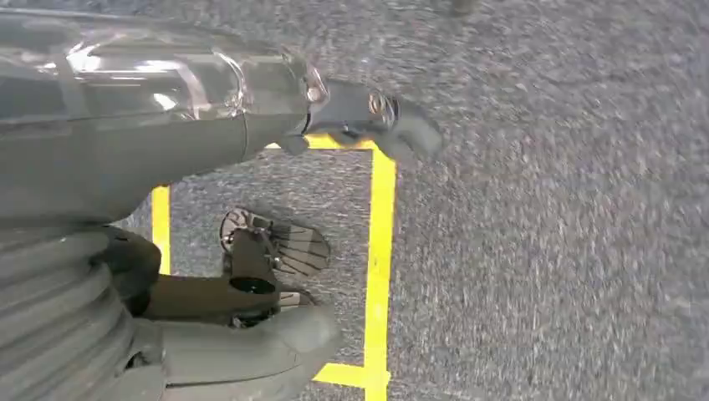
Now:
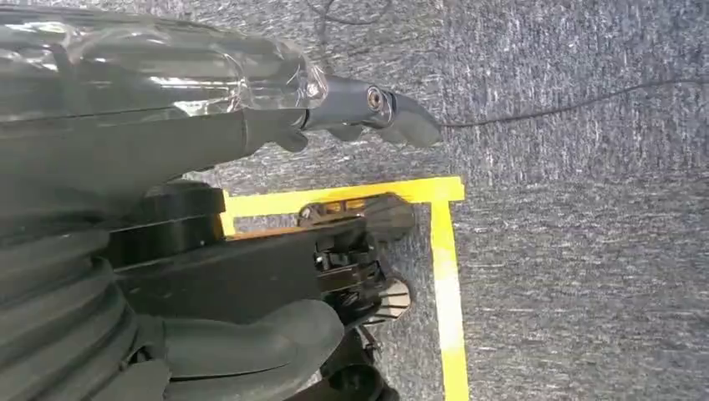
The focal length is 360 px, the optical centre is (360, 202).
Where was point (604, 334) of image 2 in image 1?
out of view
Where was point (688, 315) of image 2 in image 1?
out of view
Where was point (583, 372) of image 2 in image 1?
out of view
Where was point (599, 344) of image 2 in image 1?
out of view
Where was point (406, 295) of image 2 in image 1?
hidden
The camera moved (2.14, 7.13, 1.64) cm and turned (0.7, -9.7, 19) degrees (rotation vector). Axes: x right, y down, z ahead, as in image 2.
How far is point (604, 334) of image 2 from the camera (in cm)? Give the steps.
Match in image 1: out of view, so can't triangulate
Estimated depth ~ 51.4 cm
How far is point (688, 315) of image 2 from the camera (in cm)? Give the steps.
Match in image 1: out of view, so can't triangulate
Estimated depth ~ 48.7 cm
